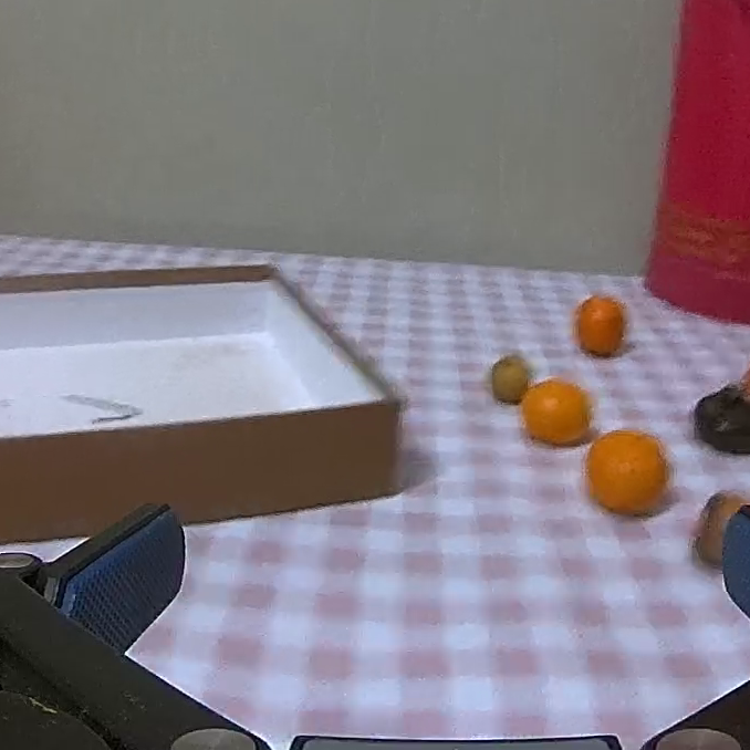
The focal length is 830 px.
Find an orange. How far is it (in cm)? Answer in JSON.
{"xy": [625, 464], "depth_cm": 33.6}
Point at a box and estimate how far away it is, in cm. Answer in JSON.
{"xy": [11, 408], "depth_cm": 36.7}
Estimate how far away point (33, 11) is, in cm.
66.5
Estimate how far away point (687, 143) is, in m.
0.62
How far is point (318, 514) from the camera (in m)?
0.33
